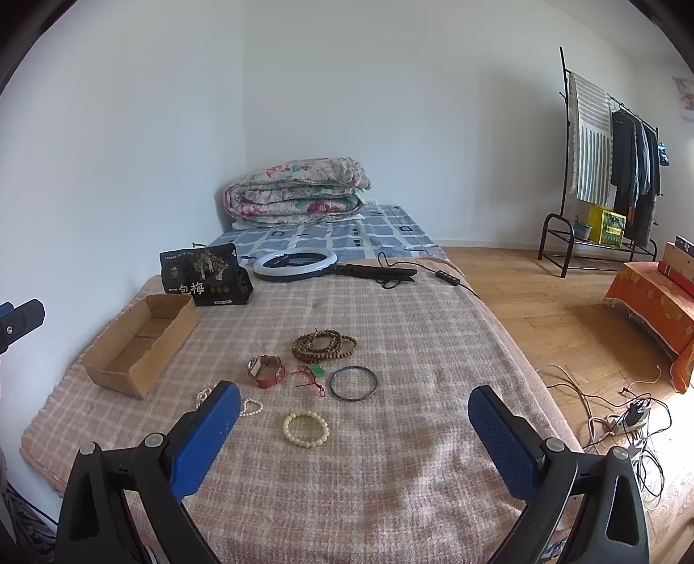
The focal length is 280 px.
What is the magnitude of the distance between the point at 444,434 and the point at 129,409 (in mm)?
492

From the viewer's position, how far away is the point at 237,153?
151.3cm

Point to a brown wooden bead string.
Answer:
(323, 344)

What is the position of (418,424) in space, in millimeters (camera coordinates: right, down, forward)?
(91, 179, 307)

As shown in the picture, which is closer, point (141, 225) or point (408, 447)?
point (408, 447)

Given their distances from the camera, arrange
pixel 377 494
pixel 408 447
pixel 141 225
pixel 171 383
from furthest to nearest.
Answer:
pixel 141 225 > pixel 171 383 > pixel 408 447 > pixel 377 494

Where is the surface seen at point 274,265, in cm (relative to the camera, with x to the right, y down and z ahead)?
(-22.3, -5.3, 83.2)

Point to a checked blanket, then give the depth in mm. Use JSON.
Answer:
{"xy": [394, 462], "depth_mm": 265}

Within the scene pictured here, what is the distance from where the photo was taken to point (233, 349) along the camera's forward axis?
0.47 meters

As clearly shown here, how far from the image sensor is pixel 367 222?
138.1 cm

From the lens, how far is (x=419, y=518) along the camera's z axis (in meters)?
0.20

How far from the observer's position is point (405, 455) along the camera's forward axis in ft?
0.89

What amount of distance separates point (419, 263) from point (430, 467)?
616mm

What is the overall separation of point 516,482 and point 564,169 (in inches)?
99.16

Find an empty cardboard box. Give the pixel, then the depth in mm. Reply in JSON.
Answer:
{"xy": [139, 345], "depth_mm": 464}

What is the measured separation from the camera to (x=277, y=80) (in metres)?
1.43

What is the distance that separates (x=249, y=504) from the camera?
0.704ft

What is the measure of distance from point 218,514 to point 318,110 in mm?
1916

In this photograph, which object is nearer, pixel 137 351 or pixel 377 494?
pixel 377 494

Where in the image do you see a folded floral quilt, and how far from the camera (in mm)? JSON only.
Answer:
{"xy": [296, 188], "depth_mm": 1314}

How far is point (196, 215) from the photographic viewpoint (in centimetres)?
109.4

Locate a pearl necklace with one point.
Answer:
(250, 408)

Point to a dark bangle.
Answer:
[353,383]
